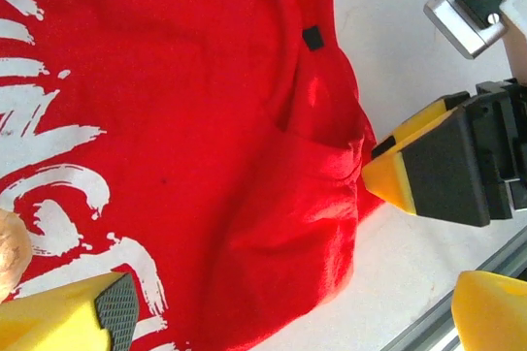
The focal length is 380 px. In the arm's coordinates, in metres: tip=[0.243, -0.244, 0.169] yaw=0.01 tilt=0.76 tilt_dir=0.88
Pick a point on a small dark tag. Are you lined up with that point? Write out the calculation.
Small dark tag: at (312, 37)
Going straight down, the gripper lands at: (163, 236)
Gap right in the picture ≈ 0.091 m
Gap up in the picture ≈ 0.127 m
Picture right, in the arm's axes = (cos(yaw), sin(yaw)) = (cos(0.01), sin(0.01)) = (1.000, 0.010)
Picture up, in the arm's axes = (-sin(yaw), cos(yaw)) = (-0.010, 1.000)
Move = gap right · picture right + gap up · picture up = 0.091 · (1.000, 0.010) + 0.127 · (-0.010, 1.000) = (0.090, 0.128) m
Target = tip + move = (0.243, -0.244) + (0.090, 0.128) = (0.333, -0.116) m
Length of the move = √(0.090² + 0.128²) = 0.156 m
Lined up (within 0.02 m)? 0.156 ≥ 0.02, so no
